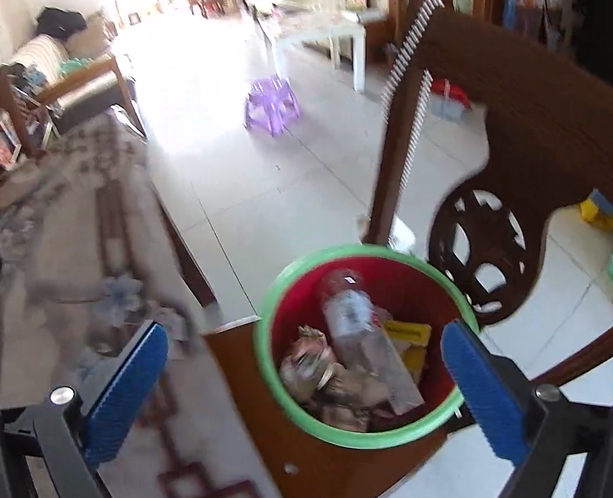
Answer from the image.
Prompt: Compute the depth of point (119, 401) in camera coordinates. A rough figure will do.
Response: It's roughly 8 cm from the lens.

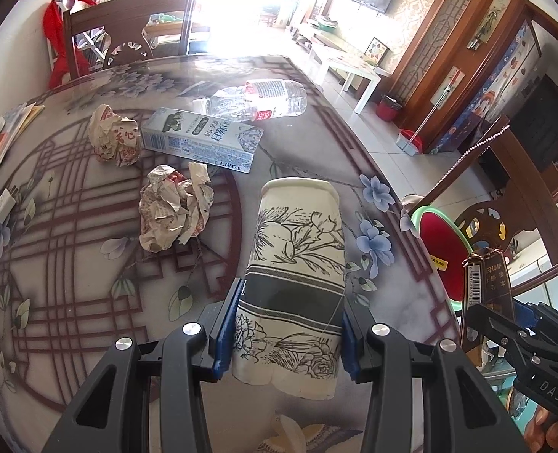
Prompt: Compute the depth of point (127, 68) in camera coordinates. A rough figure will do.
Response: It's roughly 37 cm from the lens.

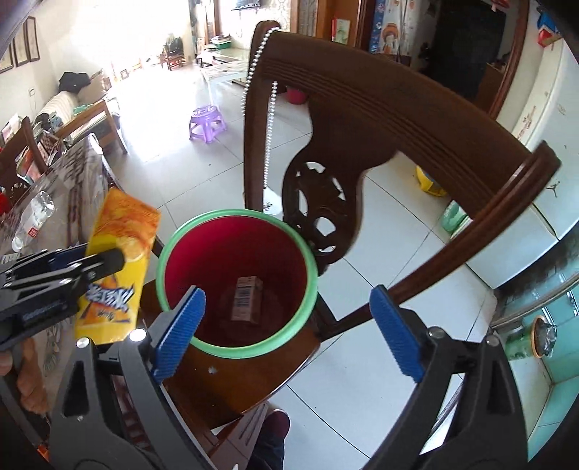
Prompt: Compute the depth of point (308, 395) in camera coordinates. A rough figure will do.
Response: It's roughly 71 cm from the lens.

